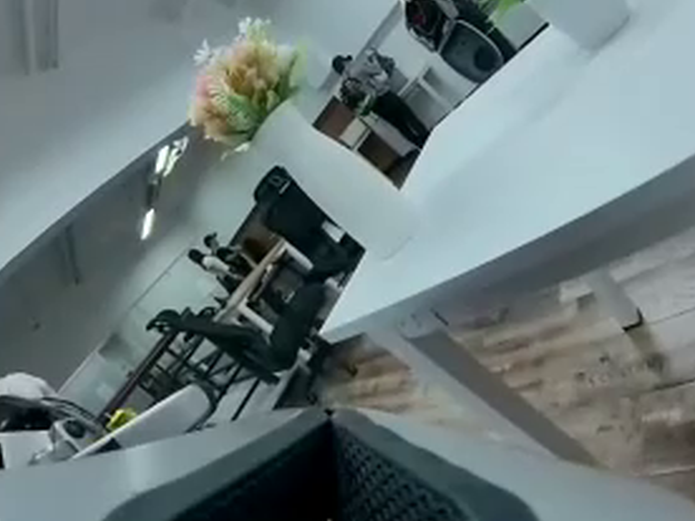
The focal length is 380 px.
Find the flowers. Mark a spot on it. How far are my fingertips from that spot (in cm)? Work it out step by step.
Where the fingertips would meet: pixel (305, 405), depth ≈ 10.7 cm
Flowers: pixel (250, 79), depth ≈ 43.7 cm
Forward = object depth - fingertip depth = 43.7 - 10.7 = 33.0 cm
Right of the fingertips ≈ -8.8 cm
Down from the fingertips ≈ -23.2 cm
Total distance = √(forward² + right² + down²) = √(33.0² + (-8.8)² + (-23.2)²) = 41.3 cm
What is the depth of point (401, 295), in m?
0.401
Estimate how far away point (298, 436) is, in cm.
9.1
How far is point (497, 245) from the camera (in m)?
0.308
